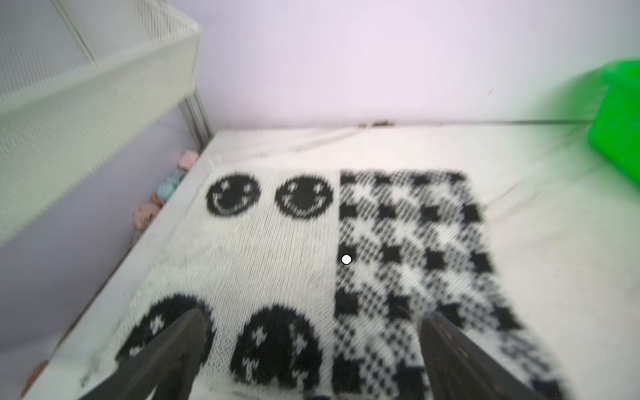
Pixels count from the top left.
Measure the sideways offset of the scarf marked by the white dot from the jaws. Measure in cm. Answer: 3.2 cm right
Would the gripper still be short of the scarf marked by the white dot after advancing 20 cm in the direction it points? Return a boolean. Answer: False
